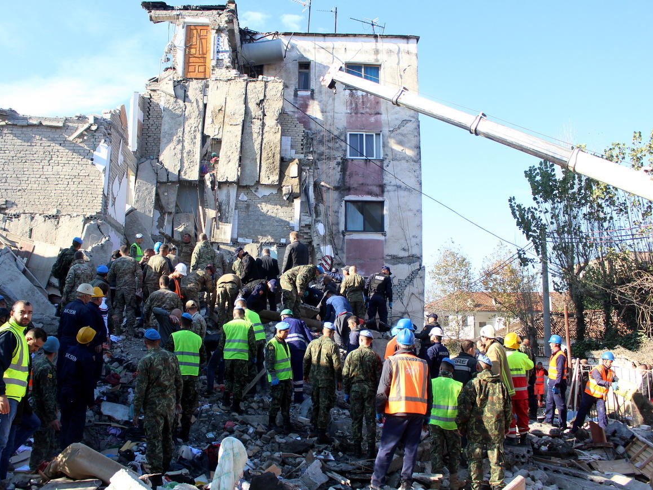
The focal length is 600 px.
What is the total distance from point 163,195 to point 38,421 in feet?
47.1

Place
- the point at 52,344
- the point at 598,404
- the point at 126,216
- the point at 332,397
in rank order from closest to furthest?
the point at 52,344 < the point at 332,397 < the point at 598,404 < the point at 126,216

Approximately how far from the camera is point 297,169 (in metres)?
21.2

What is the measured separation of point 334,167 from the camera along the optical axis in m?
24.5

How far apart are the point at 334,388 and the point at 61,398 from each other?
353 cm

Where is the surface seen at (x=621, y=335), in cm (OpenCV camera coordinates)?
(1052, 322, 2154)

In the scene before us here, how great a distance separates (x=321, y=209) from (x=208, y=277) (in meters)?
12.0

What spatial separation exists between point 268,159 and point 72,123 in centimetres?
709

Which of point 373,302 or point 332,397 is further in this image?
point 373,302

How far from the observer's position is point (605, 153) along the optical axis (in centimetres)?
2247

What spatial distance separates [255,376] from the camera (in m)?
9.90

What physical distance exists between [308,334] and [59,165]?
975 centimetres

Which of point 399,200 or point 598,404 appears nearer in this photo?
point 598,404

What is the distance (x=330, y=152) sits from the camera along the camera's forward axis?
2462cm

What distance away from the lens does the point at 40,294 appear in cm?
1245

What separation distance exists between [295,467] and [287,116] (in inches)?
681

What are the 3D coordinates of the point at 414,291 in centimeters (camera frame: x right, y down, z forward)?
(351, 184, 2381)

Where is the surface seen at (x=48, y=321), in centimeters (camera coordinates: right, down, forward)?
(-530, 147, 1128)

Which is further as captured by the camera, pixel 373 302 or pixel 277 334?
pixel 373 302

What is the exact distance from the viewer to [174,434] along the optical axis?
7.79 metres

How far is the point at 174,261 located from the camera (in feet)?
42.7

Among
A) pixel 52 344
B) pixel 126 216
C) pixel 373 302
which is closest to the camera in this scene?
pixel 52 344

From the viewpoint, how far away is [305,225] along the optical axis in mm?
21067
